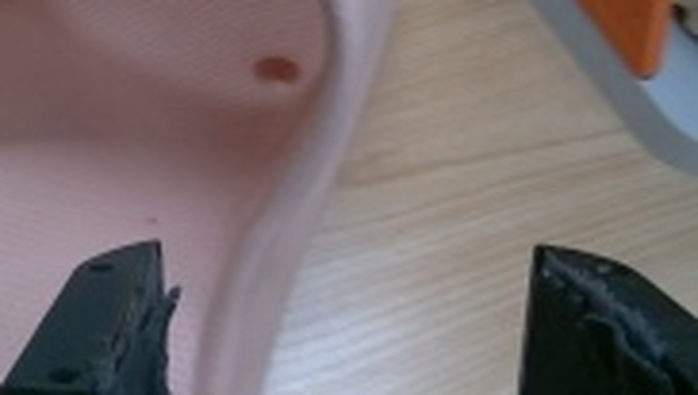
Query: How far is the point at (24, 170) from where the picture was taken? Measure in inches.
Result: roughly 7.1 inches
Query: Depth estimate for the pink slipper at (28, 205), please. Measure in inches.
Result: roughly 6.9 inches
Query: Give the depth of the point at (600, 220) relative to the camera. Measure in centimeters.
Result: roughly 22.9 centimeters
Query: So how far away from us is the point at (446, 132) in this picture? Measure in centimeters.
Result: roughly 22.7 centimeters
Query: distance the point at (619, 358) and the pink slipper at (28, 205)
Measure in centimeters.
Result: roughly 13.3 centimeters
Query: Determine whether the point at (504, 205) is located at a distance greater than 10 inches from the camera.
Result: no
